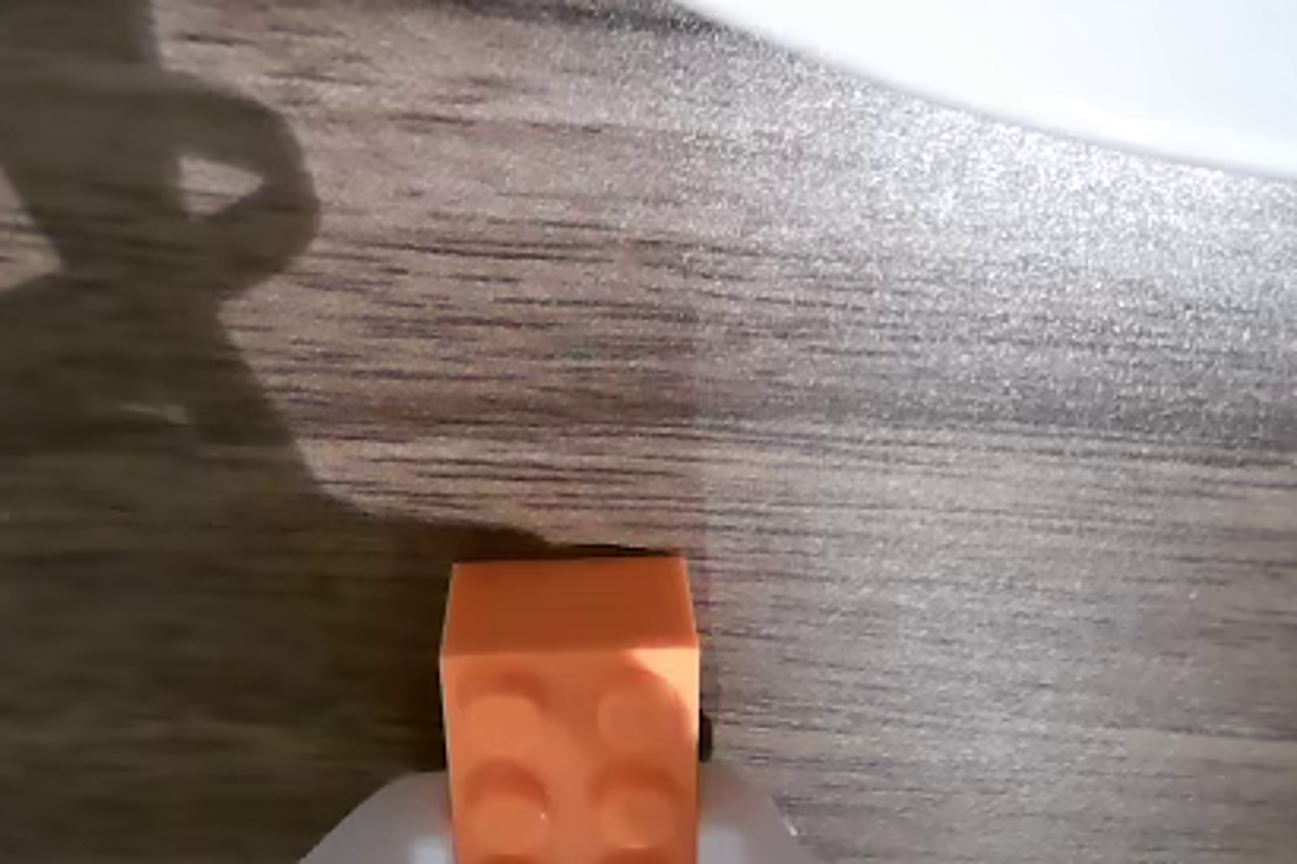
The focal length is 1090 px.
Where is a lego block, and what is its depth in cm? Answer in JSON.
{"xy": [570, 659], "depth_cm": 8.9}
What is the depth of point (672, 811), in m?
0.091
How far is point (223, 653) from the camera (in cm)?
10.2
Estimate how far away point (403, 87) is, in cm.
8.5
